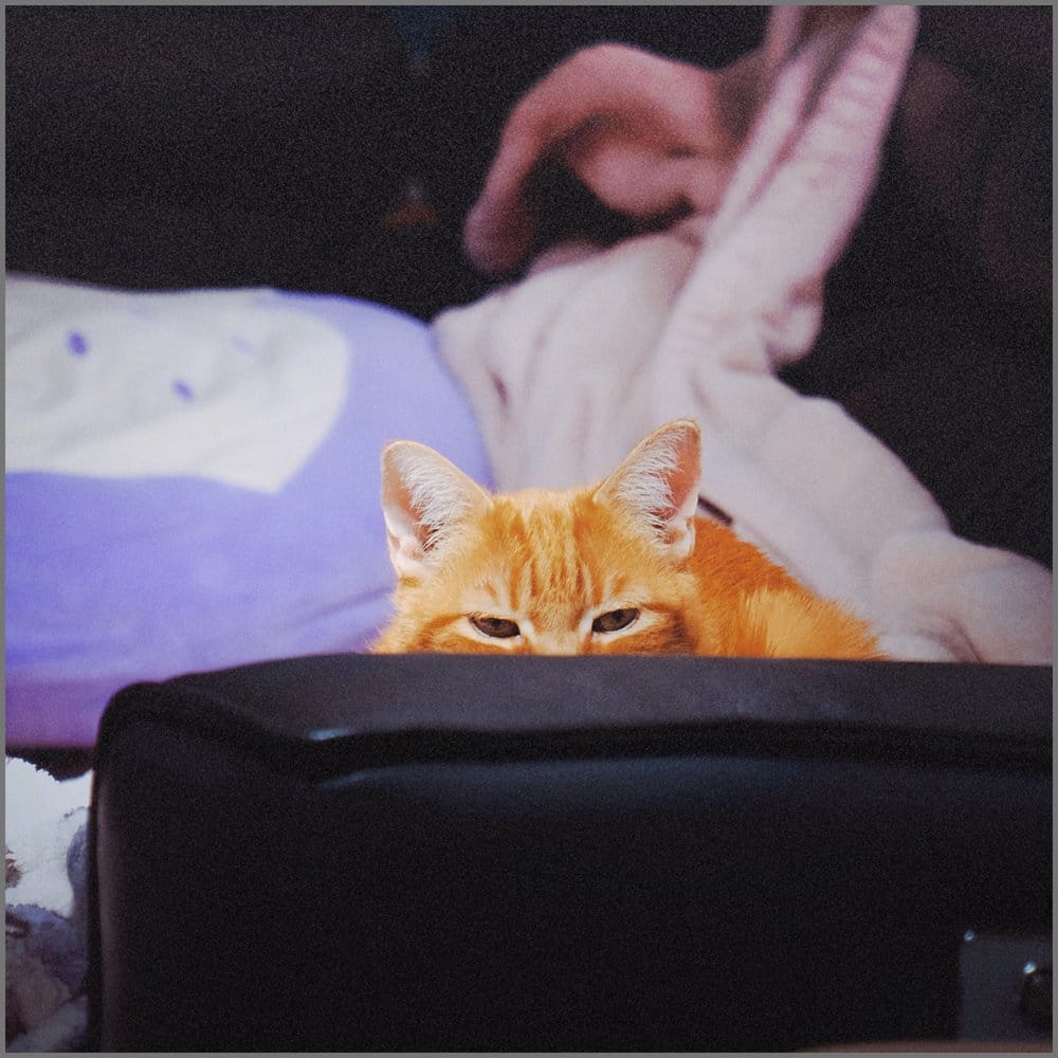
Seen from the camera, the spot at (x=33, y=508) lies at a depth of 23.4 inches.
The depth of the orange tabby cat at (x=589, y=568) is 22.3 inches.
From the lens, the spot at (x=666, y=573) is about 22.6 inches away.
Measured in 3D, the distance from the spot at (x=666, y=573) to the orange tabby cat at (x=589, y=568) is 1.2 inches.
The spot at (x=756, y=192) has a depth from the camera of 25.3 inches.
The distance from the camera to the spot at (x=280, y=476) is 24.2 inches.
